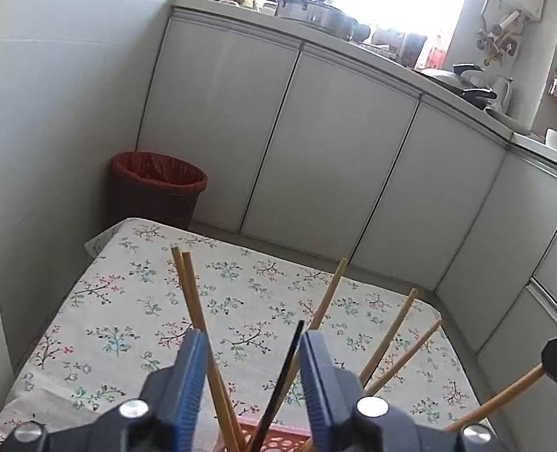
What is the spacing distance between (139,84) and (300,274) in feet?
2.259

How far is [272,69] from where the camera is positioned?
0.969 m

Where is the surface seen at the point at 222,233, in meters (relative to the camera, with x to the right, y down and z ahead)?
(-0.186, 0.024, 1.174)

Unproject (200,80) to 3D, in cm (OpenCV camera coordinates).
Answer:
(-22.1, -43.0, 97.4)

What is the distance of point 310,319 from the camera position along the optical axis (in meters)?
0.499

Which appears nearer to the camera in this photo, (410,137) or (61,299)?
(61,299)

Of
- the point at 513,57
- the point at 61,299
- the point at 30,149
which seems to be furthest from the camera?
the point at 513,57

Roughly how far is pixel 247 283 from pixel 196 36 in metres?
0.774

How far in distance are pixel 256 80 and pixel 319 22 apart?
10.88 inches

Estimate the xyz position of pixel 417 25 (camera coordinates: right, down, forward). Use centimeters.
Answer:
(68.2, -97.0, 143.7)

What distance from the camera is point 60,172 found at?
590 millimetres

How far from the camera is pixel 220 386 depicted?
0.571 ft

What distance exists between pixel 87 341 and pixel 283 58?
0.905 meters

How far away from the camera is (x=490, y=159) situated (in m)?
1.100

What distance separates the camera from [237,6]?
2.864 feet

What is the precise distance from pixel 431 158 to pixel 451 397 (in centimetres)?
84.9

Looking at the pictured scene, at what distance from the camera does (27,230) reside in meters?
0.507

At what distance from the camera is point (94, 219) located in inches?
33.57

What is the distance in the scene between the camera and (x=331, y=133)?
3.465 ft

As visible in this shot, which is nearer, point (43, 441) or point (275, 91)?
point (43, 441)

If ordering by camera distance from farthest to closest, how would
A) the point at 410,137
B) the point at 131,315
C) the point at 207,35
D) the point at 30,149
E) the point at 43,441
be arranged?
the point at 410,137
the point at 207,35
the point at 30,149
the point at 131,315
the point at 43,441

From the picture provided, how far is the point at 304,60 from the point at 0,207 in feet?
2.817

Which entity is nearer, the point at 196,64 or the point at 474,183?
the point at 196,64
